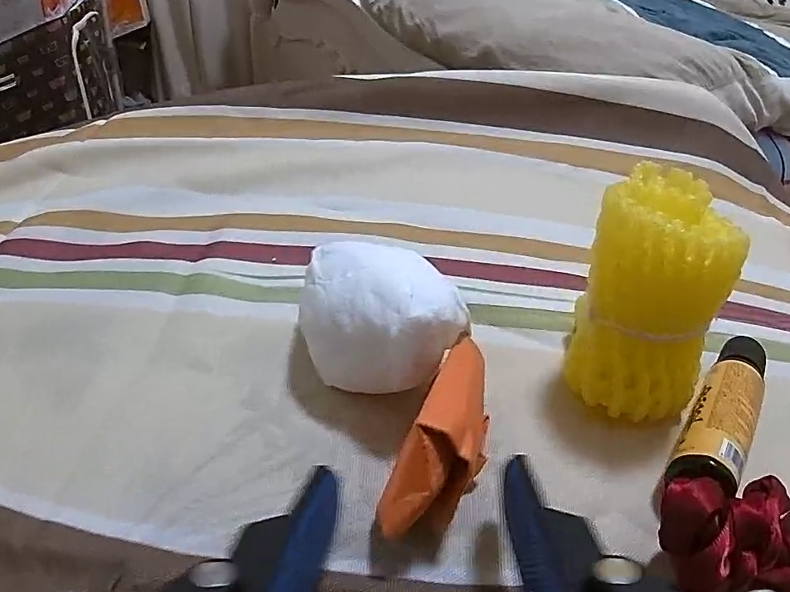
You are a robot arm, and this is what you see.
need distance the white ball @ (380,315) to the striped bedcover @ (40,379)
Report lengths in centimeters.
12.7 cm
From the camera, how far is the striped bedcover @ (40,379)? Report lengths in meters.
0.145 m
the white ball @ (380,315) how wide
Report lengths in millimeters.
48 mm
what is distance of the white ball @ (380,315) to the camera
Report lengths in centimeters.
13.0 cm
